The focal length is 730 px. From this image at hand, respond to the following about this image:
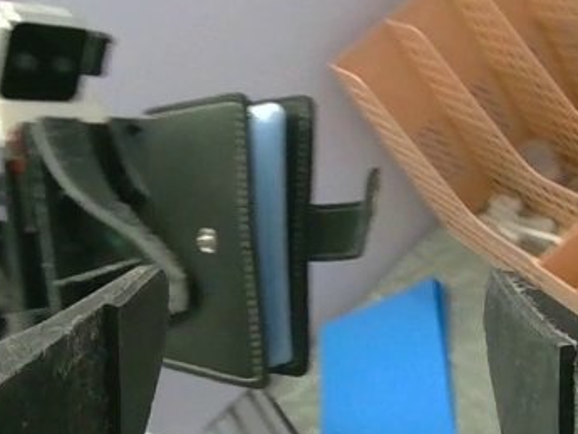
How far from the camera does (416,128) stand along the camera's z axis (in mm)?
851

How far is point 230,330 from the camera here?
26.7cm

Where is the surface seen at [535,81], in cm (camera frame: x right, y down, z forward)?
(27.6, -15.2, 78.8)

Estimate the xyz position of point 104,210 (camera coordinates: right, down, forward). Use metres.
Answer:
(-0.077, -0.003, 0.314)

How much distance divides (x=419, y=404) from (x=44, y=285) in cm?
49.7

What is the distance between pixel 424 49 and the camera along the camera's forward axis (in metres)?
0.762

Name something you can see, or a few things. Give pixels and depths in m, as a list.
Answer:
- card holder [225,227]: 0.265 m

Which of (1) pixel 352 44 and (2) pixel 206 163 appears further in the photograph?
(1) pixel 352 44

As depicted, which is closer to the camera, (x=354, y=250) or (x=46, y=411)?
(x=46, y=411)

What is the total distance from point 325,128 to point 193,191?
61.2 centimetres

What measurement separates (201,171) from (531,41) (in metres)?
0.673

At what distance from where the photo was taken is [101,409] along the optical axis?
12.0cm

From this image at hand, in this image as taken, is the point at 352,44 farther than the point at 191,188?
Yes

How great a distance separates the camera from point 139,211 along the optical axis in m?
0.311

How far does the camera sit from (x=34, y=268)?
34.0cm

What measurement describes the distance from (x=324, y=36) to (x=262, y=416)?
46.3 cm

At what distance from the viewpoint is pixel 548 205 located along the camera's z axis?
77.7 cm

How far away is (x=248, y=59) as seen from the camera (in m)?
0.826
